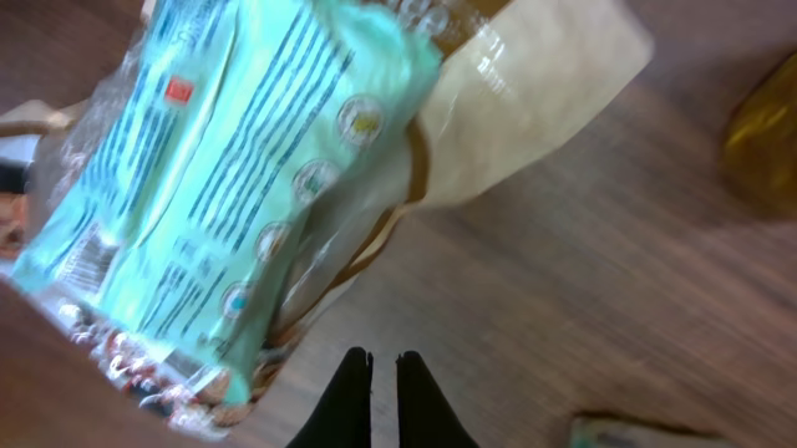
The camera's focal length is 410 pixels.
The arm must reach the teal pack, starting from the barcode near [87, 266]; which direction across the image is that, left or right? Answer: right
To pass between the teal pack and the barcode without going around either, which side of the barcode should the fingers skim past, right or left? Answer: right
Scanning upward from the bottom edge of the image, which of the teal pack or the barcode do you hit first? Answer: the barcode
